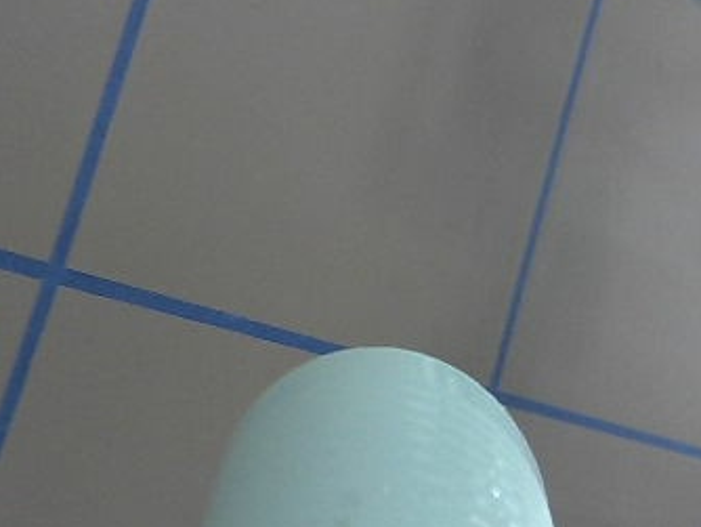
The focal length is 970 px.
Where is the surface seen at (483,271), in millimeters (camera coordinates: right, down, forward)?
(97, 6, 718)

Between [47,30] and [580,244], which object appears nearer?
[47,30]

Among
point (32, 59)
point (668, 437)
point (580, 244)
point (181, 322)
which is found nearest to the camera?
point (32, 59)

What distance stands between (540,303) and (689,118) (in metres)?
0.236

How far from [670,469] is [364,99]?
0.495 meters

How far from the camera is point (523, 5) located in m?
0.703

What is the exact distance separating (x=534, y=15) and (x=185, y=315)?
0.348 metres

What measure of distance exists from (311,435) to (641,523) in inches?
30.85

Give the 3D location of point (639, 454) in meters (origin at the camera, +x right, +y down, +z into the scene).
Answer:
(0.249, 0.164, 0.877)

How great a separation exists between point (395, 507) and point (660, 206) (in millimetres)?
739

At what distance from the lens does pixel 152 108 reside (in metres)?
0.528

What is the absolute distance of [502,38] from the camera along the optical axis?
69.6 cm

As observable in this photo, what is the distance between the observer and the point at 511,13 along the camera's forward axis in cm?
69.7

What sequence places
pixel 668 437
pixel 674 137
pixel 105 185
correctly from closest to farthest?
pixel 105 185, pixel 674 137, pixel 668 437

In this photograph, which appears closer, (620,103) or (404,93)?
(404,93)

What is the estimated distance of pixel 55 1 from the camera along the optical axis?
48.4 centimetres

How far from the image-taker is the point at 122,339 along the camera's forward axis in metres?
0.539

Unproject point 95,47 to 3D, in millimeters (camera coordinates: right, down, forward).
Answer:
(-135, -114, 501)

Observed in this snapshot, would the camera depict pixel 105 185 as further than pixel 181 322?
No

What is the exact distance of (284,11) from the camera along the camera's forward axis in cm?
57.3

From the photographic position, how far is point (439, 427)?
18.2cm

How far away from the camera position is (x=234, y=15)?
551 mm

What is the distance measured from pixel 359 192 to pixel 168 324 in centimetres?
15.6
